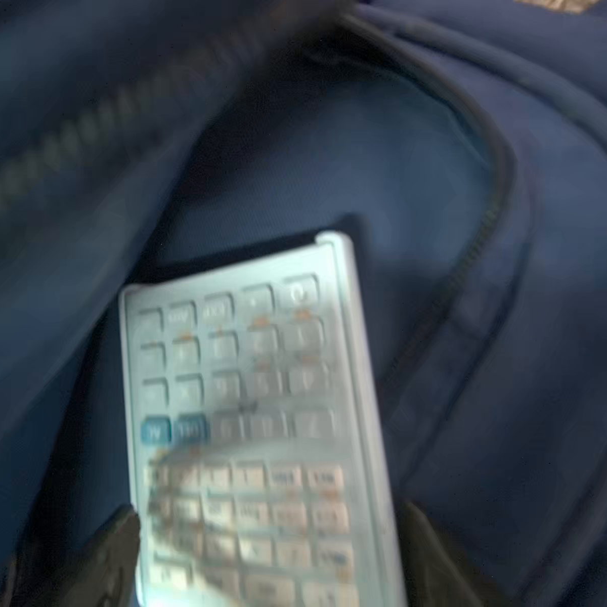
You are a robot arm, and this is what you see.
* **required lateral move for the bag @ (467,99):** Right
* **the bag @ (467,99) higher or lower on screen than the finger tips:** Higher
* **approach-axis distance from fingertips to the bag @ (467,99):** 4.0 centimeters
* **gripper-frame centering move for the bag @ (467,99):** 5.4 centimeters right, then 9.2 centimeters up
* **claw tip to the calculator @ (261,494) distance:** 0.6 centimeters
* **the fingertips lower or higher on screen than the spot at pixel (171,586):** Higher
